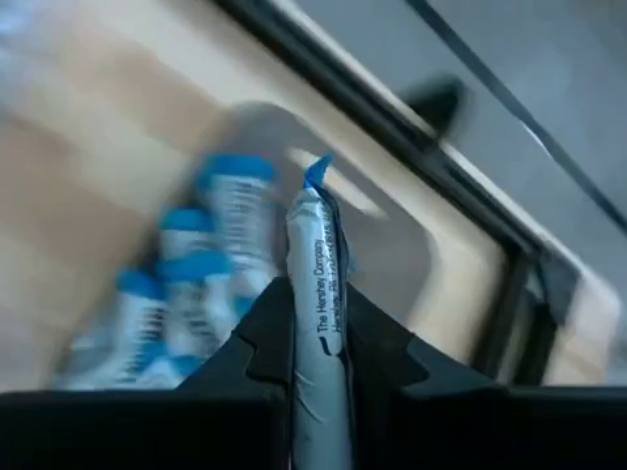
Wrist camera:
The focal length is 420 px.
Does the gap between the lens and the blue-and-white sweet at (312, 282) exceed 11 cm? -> no
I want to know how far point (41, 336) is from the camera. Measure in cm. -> 21.3 cm
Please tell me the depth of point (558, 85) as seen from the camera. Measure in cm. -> 176.8 cm
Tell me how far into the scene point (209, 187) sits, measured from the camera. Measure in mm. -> 235 mm
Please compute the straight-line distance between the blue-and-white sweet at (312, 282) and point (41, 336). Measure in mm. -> 198 mm
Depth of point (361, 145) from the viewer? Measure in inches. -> 12.5 in
